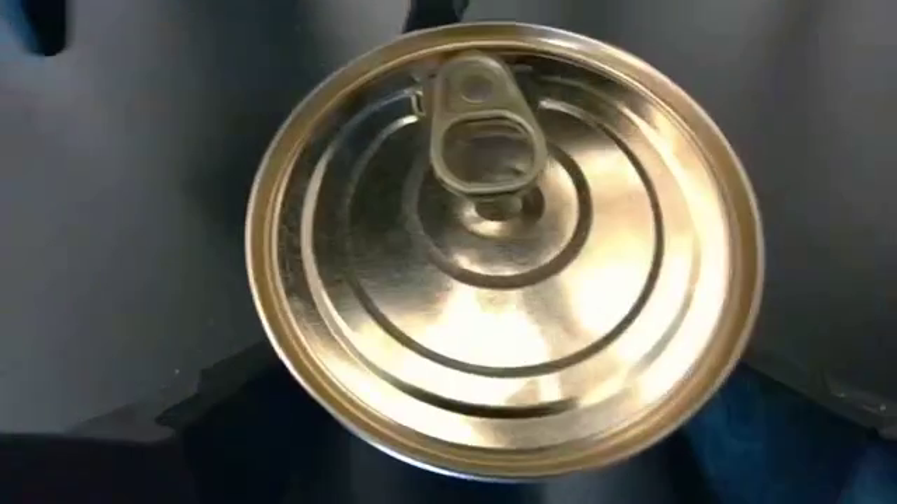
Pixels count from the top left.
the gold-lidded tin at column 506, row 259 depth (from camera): 0.076 m
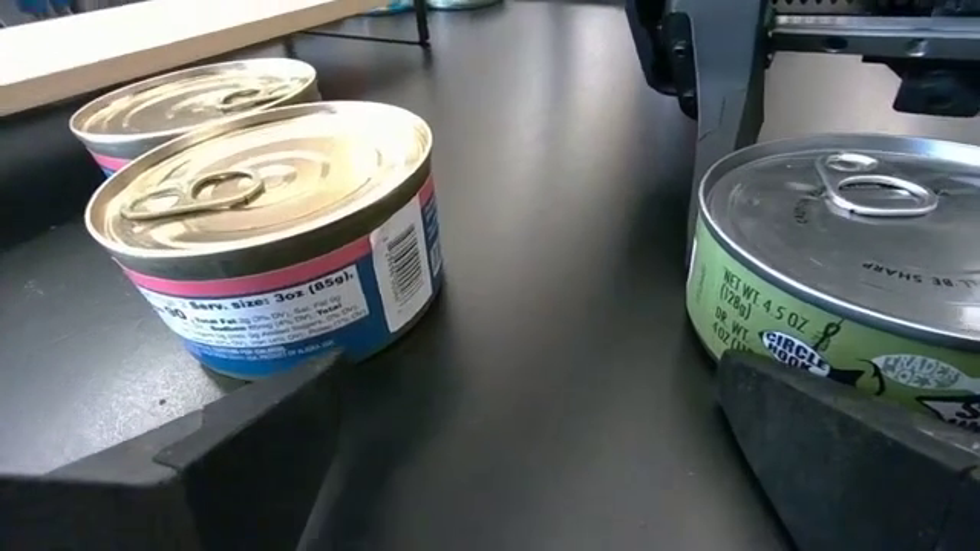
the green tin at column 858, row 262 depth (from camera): 0.095 m
